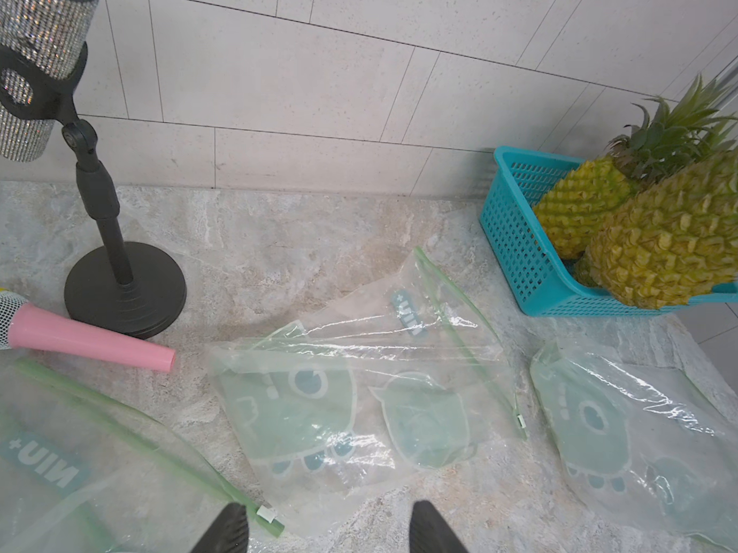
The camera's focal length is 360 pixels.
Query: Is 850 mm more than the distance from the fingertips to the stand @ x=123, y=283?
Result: yes
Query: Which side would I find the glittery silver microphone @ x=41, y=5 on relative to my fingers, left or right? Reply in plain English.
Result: The side of the gripper that the glittery silver microphone @ x=41, y=5 is on is the left.
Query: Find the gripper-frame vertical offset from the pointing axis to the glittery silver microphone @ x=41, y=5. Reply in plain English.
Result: Aligning the fingers with the glittery silver microphone @ x=41, y=5, as seen in the wrist camera, takes a vertical move of 133 mm up.
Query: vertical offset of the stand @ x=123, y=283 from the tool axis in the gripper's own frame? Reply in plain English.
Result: The TCP, moving up or down in gripper coordinates to center on the stand @ x=123, y=283, needs to go 53 mm down.
